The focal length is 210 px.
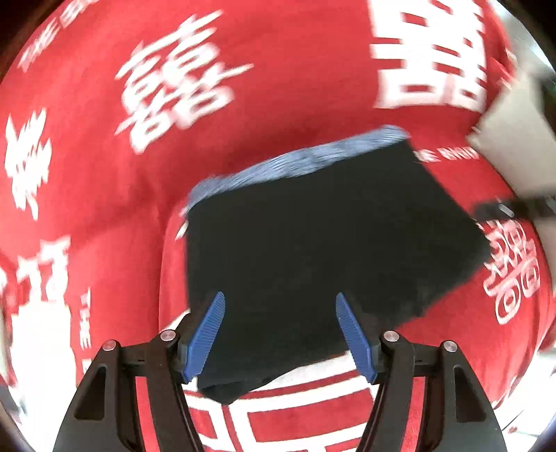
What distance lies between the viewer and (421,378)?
0.498 feet

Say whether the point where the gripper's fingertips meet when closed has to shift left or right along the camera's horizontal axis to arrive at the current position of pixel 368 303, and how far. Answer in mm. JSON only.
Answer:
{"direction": "right", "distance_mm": 63}

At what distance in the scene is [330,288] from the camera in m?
0.153

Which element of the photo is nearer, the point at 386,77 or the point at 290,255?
the point at 290,255

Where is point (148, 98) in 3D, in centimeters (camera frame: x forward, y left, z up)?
(19.2, 16.7, 17.7)

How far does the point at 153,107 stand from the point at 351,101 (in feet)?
0.880

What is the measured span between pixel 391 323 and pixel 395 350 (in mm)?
82

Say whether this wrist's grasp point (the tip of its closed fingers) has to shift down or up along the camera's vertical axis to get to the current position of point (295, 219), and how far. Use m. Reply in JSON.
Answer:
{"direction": "up", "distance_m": 0.050}

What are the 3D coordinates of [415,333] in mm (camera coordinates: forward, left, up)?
(174, -139, -99)

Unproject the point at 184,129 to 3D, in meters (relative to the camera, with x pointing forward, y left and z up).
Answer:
(0.231, 0.123, 0.138)

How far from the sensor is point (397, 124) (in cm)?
29.4

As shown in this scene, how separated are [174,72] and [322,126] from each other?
216 millimetres

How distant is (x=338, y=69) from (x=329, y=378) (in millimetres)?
354

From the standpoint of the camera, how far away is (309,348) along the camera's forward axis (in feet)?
0.446

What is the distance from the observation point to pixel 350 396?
159 mm

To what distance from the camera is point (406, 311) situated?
13.2 cm

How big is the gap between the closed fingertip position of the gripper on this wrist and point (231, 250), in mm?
68

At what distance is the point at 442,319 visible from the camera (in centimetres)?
17.3

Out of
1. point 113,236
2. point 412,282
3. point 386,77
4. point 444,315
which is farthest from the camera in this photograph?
point 113,236

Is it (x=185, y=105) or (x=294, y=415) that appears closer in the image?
(x=294, y=415)

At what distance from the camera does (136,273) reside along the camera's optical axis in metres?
0.286

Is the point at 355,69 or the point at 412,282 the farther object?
the point at 355,69

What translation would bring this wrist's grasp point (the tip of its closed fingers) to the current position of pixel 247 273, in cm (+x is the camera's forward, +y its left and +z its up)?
(3.9, 2.6, 0.6)

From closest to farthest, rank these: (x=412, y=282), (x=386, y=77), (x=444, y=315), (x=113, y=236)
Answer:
1. (x=412, y=282)
2. (x=444, y=315)
3. (x=386, y=77)
4. (x=113, y=236)

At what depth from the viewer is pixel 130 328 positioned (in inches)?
9.46

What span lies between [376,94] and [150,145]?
328mm

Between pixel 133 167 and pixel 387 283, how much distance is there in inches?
13.38
